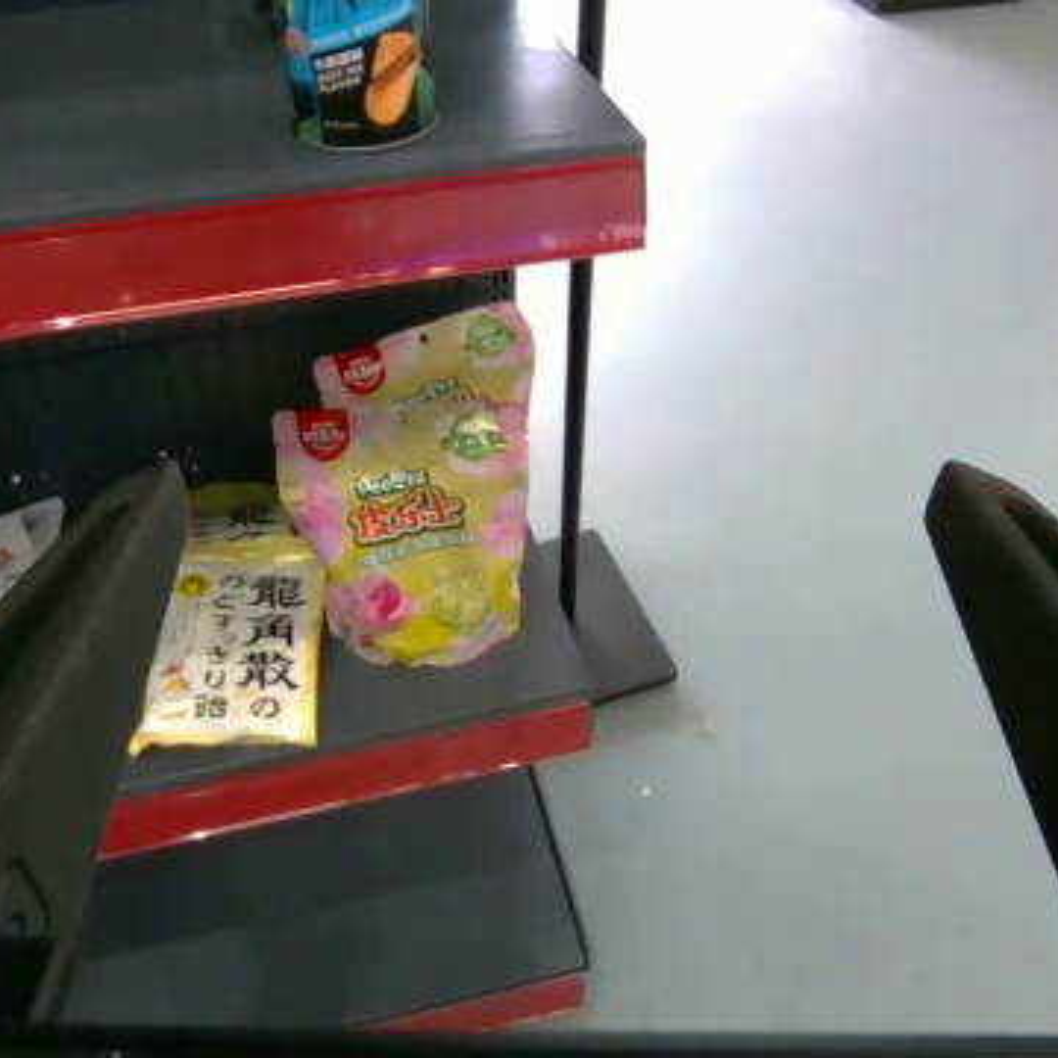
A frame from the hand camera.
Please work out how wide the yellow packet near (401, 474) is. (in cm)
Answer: 15.6 centimetres
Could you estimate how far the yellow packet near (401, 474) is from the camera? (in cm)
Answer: 66.1 centimetres
